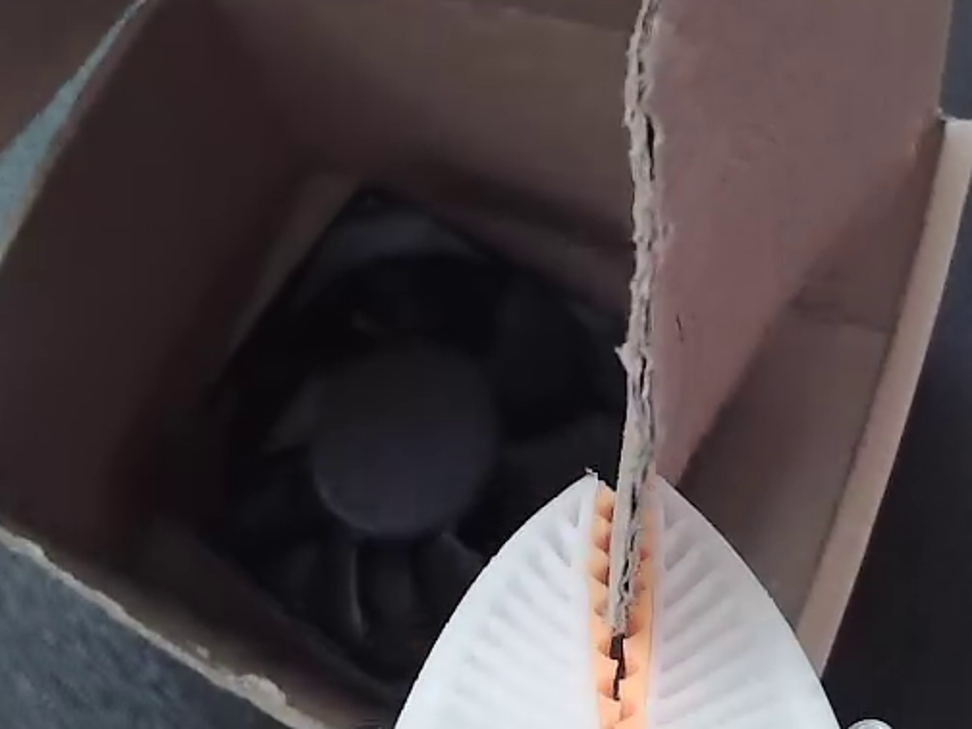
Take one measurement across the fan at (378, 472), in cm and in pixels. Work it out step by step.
True size: about 9.9 cm
Edges: (282, 600), (529, 274)
Size in the image = sqrt((529 - 282)^2 + (600 - 274)^2) = 409 px
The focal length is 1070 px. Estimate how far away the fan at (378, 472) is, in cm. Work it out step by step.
Distance from the camera = focal length * true size / size in the image = 1070 * 9.9 / 409 = 25.9 cm
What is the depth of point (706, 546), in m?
0.130
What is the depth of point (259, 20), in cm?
22.1
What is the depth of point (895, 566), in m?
0.224
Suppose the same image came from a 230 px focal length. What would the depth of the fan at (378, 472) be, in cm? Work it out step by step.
Distance from the camera = focal length * true size / size in the image = 230 * 9.9 / 409 = 5.6 cm
